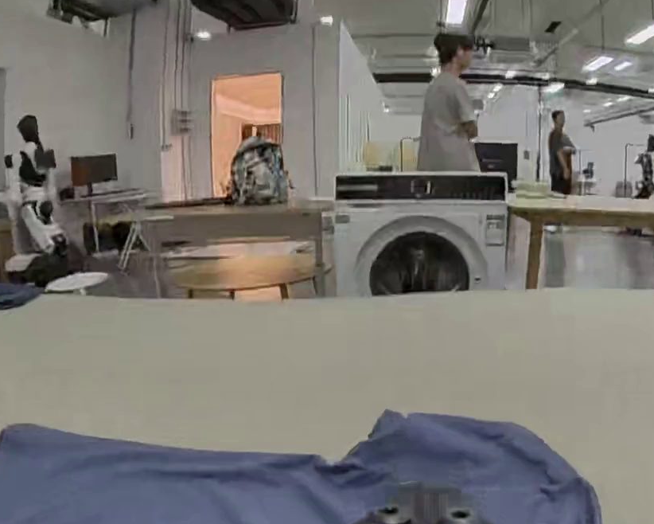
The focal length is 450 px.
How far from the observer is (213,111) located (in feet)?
21.39

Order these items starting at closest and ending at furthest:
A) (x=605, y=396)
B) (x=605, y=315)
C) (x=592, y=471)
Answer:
(x=592, y=471) → (x=605, y=396) → (x=605, y=315)

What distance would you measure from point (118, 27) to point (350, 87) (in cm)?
367.1

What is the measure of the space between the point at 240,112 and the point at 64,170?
2934mm

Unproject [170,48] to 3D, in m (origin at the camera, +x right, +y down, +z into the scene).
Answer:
(-2.327, -3.000, 5.865)

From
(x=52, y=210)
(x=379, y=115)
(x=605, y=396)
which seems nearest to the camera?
(x=605, y=396)

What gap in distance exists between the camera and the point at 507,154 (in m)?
7.39

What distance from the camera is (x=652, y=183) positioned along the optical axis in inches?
200.62

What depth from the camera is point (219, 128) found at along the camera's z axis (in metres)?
6.72

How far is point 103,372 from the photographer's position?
0.68 metres

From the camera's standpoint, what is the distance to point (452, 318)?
2.791 ft

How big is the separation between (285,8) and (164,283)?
5202mm

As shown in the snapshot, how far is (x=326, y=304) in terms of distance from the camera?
100.3cm

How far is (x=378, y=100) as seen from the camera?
315.07 inches

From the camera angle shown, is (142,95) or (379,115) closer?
(142,95)

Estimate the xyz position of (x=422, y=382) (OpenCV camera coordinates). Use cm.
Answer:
(12.6, 16.4, 59.0)

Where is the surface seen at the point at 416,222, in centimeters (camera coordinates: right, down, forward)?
(29.2, -13.2, 146.8)

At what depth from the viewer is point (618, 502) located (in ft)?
0.99

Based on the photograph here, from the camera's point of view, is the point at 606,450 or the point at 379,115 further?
the point at 379,115

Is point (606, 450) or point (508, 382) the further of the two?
point (508, 382)

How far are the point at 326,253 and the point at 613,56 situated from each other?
7.78 meters

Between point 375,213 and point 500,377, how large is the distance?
0.96 meters

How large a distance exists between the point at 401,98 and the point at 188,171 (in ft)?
13.02
